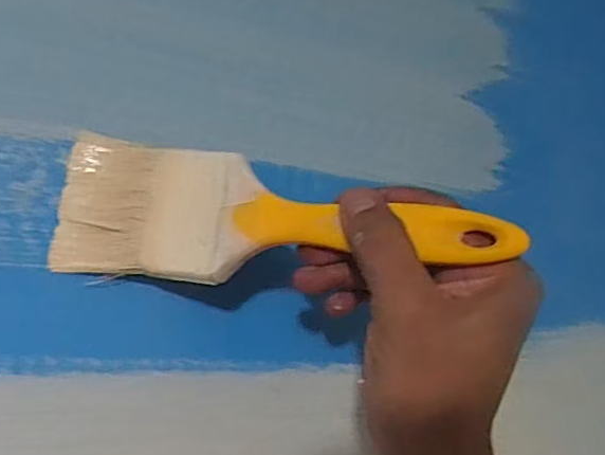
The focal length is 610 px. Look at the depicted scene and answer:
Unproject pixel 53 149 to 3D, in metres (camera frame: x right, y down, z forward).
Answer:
(-0.118, -0.037, 0.290)

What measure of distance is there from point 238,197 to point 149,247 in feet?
0.159

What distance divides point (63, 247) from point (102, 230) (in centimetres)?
1.9

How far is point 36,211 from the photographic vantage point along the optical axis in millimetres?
286

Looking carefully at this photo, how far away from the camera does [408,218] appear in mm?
253

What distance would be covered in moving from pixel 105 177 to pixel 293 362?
143mm

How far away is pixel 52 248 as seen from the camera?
288 millimetres

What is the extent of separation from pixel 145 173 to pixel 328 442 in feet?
0.597

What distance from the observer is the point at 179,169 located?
0.290 m

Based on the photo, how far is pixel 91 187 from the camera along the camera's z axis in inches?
11.50

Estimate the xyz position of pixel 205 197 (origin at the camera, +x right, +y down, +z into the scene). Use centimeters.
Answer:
(-4.5, -1.4, 28.3)

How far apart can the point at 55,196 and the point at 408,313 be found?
0.174 m

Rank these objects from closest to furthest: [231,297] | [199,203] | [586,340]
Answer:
[199,203], [231,297], [586,340]

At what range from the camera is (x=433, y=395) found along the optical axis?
0.234 m

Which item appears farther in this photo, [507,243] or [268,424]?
[268,424]

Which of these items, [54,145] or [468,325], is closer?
[468,325]

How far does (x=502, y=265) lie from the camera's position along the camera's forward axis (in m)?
0.255

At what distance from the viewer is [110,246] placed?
11.36 inches

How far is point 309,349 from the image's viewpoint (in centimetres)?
34.6

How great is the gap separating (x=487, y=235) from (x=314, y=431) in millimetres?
162

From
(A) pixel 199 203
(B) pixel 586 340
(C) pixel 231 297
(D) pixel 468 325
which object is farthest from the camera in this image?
(B) pixel 586 340

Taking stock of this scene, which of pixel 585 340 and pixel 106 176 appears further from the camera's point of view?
pixel 585 340

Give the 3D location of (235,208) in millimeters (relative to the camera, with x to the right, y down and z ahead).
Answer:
(-31, -8, 280)
